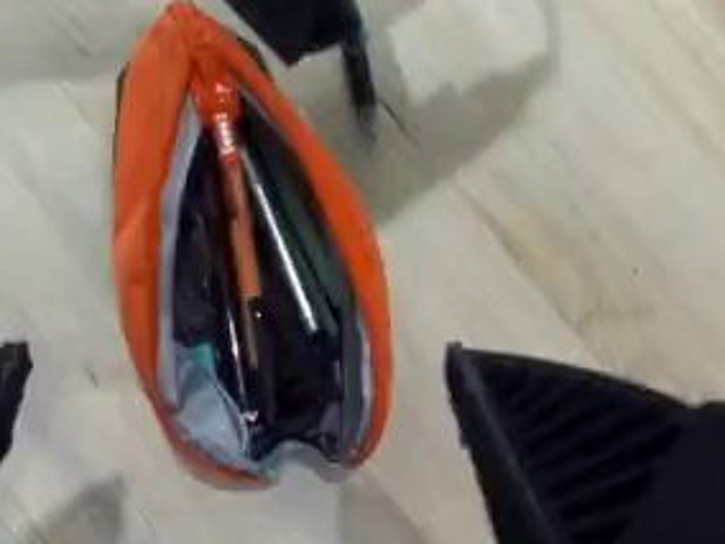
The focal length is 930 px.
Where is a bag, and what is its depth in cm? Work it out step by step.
Location: (256, 243)
Edge pixels: (198, 9), (280, 453)
Size in the image = √((280 − 198)² + (453 − 9)²) = 452 px
Physical size ≈ 20.2 cm
Distance = focal length × physical size ÷ size in the image = 930 × 20.2 ÷ 452 = 41.6 cm
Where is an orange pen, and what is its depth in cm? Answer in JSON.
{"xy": [223, 169], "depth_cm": 40.9}
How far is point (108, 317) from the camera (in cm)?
46.3
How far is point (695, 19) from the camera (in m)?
0.535
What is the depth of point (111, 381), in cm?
45.7
